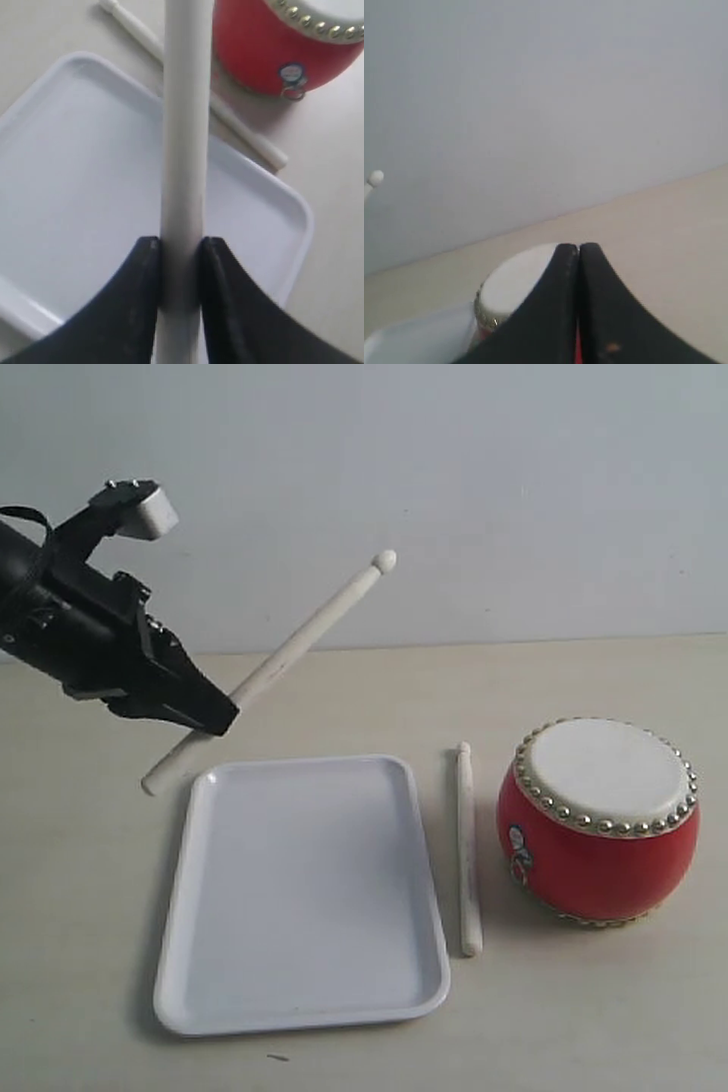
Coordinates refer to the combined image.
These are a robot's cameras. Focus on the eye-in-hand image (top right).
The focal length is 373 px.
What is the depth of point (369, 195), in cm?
70.9
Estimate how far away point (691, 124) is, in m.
0.652
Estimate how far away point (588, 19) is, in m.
0.585
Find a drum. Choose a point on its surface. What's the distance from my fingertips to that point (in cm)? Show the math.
Where the fingertips would meet: pixel (580, 272), depth: about 12.0 cm
Drum: pixel (512, 292), depth: about 34.8 cm
Forward = object depth - fingertip depth = 34.8 - 12.0 = 22.8 cm
Right of the fingertips: about -6.0 cm
Down from the fingertips: about 8.2 cm
Straight-line distance = sqrt(forward^2 + right^2 + down^2) = sqrt(22.8^2 + (-6.0)^2 + 8.2^2) = 25.0 cm
